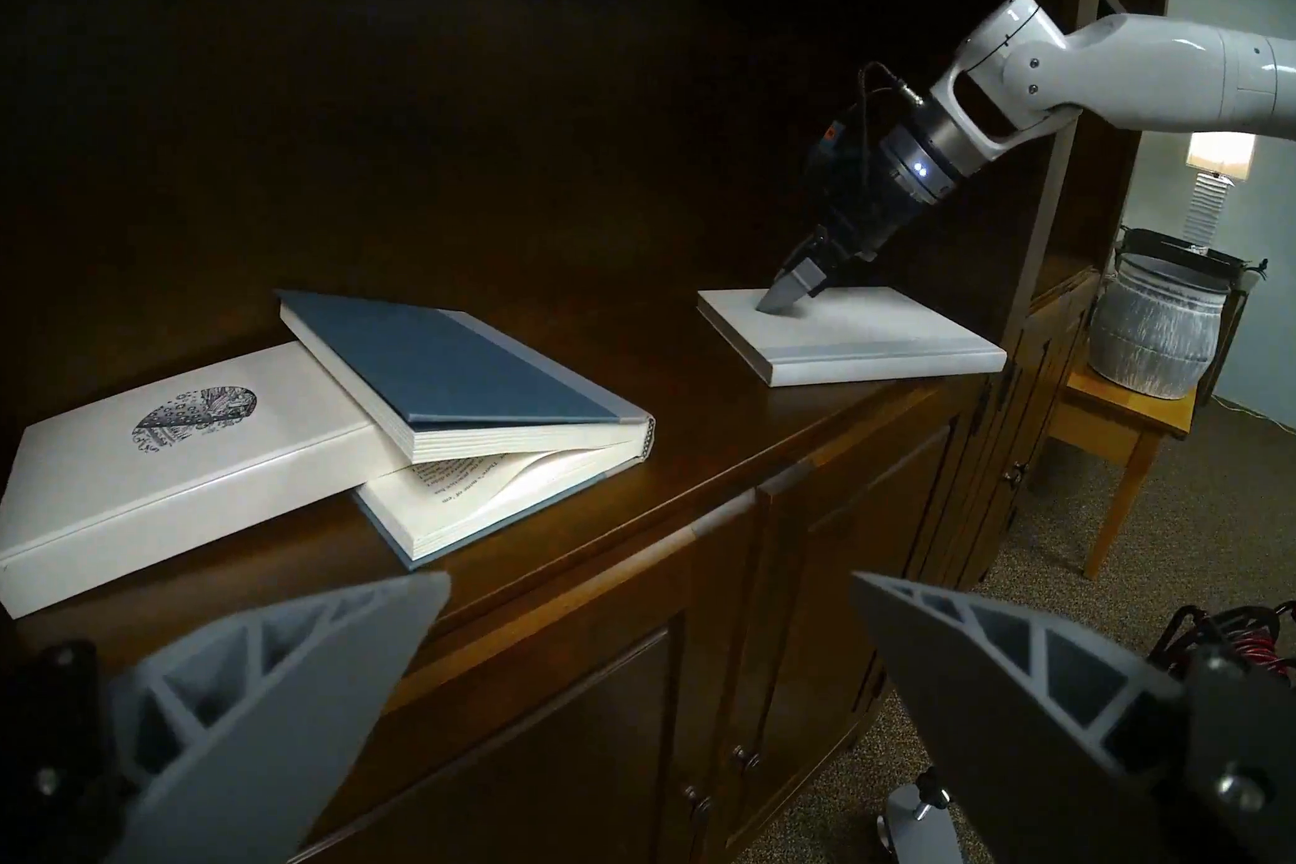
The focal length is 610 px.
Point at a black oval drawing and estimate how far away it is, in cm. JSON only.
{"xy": [211, 408], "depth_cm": 33.5}
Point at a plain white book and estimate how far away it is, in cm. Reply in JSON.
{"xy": [161, 469], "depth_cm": 28.2}
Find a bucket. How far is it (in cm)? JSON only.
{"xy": [1156, 326], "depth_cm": 117.4}
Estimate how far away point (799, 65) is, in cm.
69.1
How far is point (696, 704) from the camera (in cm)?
44.8
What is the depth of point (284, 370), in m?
0.38
